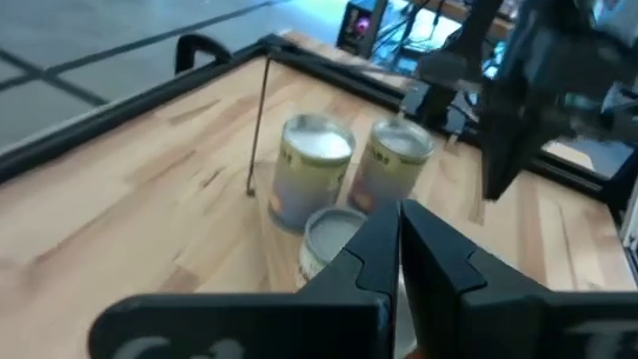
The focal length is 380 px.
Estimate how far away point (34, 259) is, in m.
0.325
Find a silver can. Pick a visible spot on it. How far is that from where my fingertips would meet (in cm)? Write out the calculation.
Where the fingertips would meet: at (398, 217), depth ≈ 11.0 cm
Silver can: at (318, 143), depth ≈ 33.9 cm
Ahead = object depth - fingertip depth = 33.9 - 11.0 = 22.9 cm
Right of the fingertips ≈ -4.9 cm
Down from the fingertips ≈ -2.6 cm
Total distance = √(ahead² + right² + down²) = √(22.9² + (-4.9)² + (-2.6)²) = 23.6 cm
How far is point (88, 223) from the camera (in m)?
0.366
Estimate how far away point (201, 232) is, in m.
0.397
